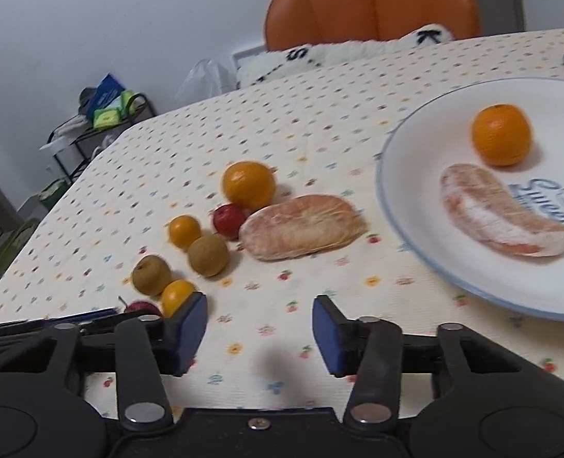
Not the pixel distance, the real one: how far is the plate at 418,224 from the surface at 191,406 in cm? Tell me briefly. Estimated: 14.5 cm.
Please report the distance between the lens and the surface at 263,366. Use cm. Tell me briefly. It's 18.1 cm away.
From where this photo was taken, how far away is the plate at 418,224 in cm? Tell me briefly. It's about 18.6 cm away.
